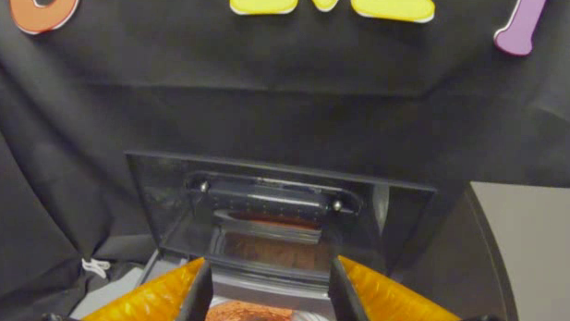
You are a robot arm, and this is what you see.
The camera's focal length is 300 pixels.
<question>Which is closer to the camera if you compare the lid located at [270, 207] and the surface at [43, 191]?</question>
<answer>the lid located at [270, 207]</answer>
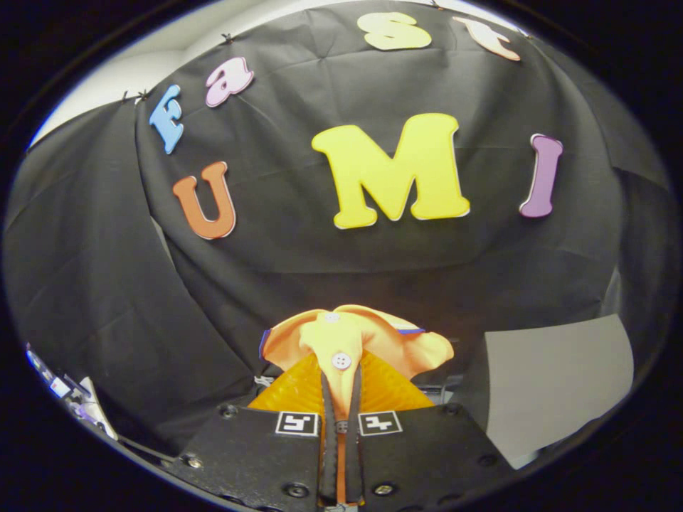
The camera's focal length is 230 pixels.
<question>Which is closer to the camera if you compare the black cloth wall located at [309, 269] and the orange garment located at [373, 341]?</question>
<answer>the orange garment</answer>
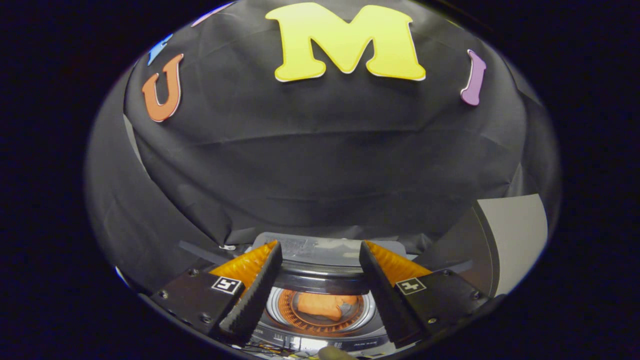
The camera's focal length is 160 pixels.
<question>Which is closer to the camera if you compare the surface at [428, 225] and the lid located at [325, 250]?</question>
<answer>the lid located at [325, 250]</answer>
